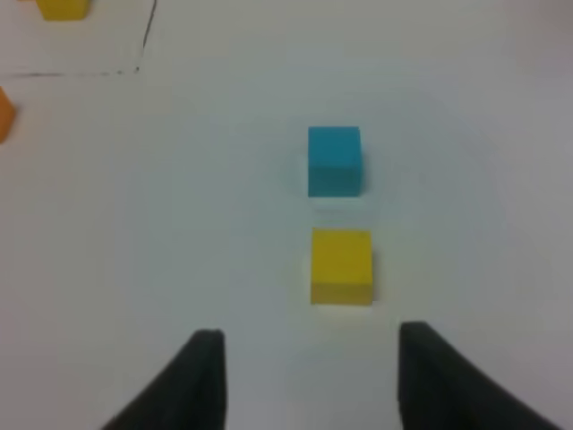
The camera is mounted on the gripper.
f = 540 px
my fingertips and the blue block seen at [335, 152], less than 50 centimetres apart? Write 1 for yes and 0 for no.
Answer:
1
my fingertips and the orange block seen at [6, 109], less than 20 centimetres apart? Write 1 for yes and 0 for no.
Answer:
0
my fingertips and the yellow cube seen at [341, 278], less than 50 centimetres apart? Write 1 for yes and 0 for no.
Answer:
1
